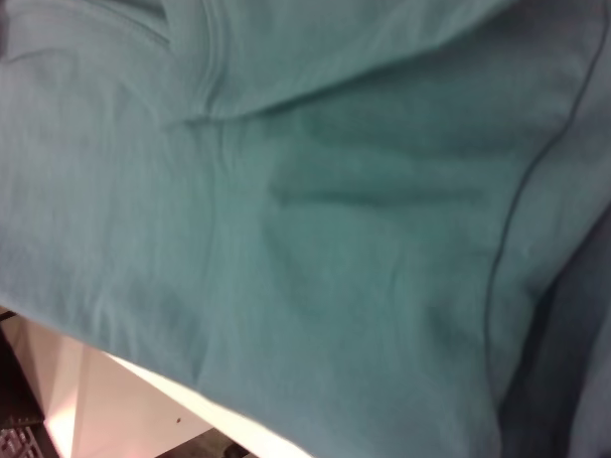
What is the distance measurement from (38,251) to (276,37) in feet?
0.655

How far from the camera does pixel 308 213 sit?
0.776ft

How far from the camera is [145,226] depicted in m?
0.294

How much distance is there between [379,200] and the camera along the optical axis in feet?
0.717

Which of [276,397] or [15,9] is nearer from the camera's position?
[276,397]

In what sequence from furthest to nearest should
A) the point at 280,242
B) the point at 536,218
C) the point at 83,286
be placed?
the point at 83,286, the point at 280,242, the point at 536,218

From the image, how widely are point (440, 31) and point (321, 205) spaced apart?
0.076m

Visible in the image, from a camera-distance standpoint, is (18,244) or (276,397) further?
(18,244)

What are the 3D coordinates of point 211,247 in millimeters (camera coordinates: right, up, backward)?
(-42, -8, -272)

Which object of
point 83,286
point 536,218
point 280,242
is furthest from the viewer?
point 83,286

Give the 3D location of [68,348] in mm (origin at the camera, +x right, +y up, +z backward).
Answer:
(-288, -146, -756)

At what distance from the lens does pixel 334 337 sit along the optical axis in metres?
0.233

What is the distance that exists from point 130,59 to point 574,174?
20.3 centimetres

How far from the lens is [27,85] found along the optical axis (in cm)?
34.1

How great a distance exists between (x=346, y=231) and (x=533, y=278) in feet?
0.224

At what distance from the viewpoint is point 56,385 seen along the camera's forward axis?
2.568ft

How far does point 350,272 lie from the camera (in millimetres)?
228

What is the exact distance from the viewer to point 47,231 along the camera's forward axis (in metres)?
0.342

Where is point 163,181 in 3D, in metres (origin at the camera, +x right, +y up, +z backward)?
(-0.066, 0.022, -0.285)

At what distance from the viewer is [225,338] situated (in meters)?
0.269

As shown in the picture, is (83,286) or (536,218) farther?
(83,286)

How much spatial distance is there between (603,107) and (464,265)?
2.48 inches

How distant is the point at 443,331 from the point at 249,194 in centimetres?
9.7
